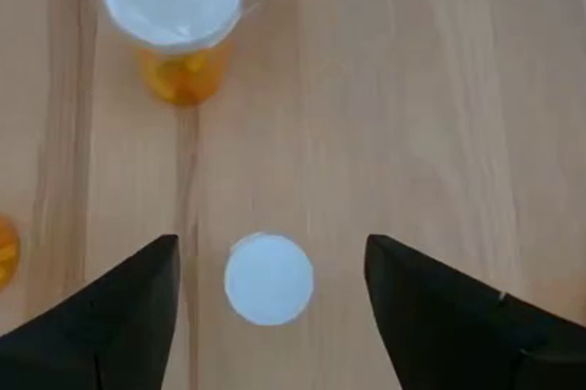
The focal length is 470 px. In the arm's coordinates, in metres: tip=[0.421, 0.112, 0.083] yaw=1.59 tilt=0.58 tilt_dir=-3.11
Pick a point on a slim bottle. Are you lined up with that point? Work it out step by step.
Slim bottle: at (269, 279)
Going straight down, the gripper lands at: (263, 256)
Error right in the image ≈ 0.002 m
Error up in the image ≈ -0.007 m
Image right, in the arm's axes = (cos(yaw), sin(yaw)) = (cos(1.59), sin(1.59)) = (-0.019, 1.000)
Image up, in the arm's axes = (-sin(yaw), cos(yaw)) = (-1.000, -0.019)
Move = error right × image right + error up × image up = 0.002 × (-0.019, 1.000) + (-0.007) × (-1.000, -0.019) = (0.007, 0.002) m
Target = tip + move = (0.421, 0.112) + (0.007, 0.002) = (0.428, 0.114) m
Distance to move = √(0.007² + 0.002²) = 0.007 m
Lined up (within 0.02 m)? 0.007 < 0.02, so yes
